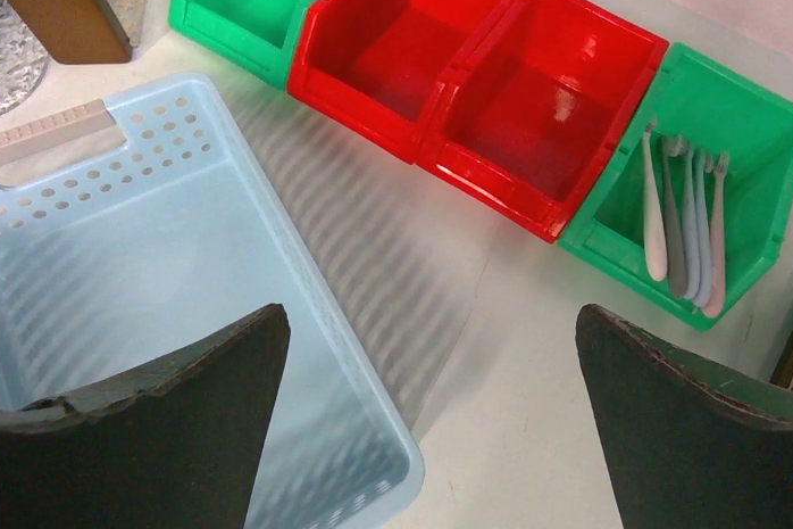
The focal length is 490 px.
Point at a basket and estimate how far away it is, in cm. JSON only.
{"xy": [115, 256], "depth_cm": 34.5}
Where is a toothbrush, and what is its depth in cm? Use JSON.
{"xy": [714, 307], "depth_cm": 30.9}
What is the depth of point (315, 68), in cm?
37.1
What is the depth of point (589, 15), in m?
0.387
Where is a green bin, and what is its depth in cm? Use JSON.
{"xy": [707, 105], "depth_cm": 39.0}
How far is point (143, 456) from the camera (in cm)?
7.6
